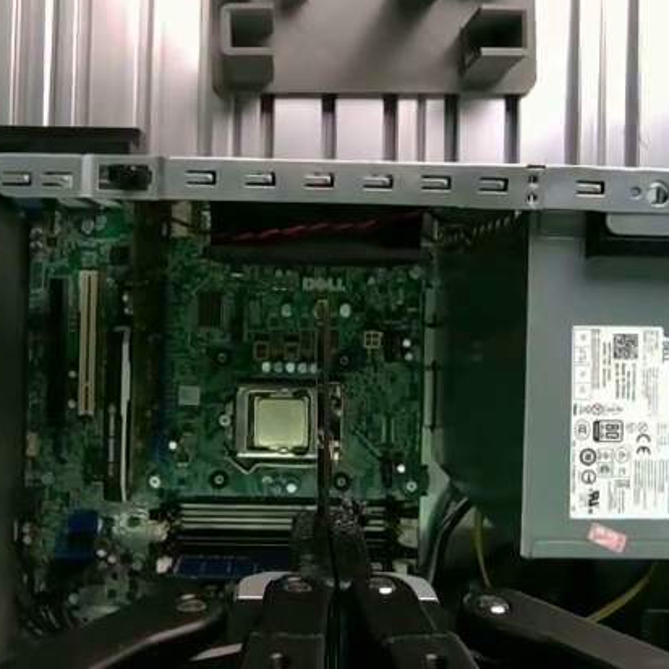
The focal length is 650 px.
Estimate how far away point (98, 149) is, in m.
0.26
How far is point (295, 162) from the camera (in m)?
0.24
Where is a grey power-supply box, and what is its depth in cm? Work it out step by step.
Location: (596, 396)
Opposite edges: (579, 217), (579, 556)
Apparent size = 556 − 217 = 339 px
Real size ≈ 13.6 cm
Distance from the camera = focal length × real size / apparent size = 650 × 13.6 / 339 = 26.1 cm
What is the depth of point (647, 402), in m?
0.26
